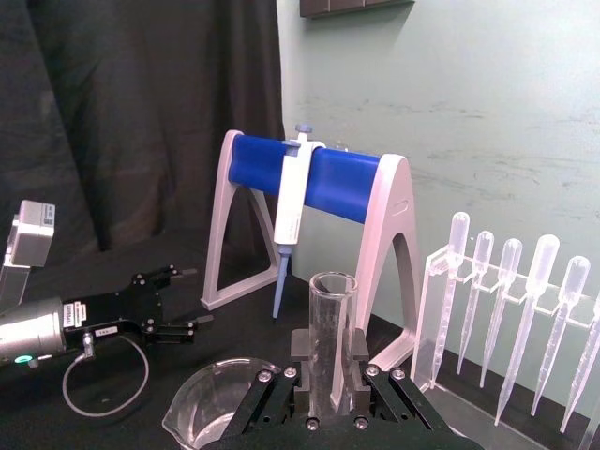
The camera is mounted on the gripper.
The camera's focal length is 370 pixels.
[request] Please tell me the depth of pixel x=125, y=284 as seen from the camera. Use cm. Format: JSON
[reply] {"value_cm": 67.9}
[request] Give the 3D distance separating pixel x=543, y=44 and the dark curtain located at x=142, y=112. Use cm. Format: JSON
[reply] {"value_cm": 73.1}
[request] How far is the dark curtain located at x=142, y=112 from where the picture was taken (cm)? Format: JSON
[reply] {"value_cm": 76.7}
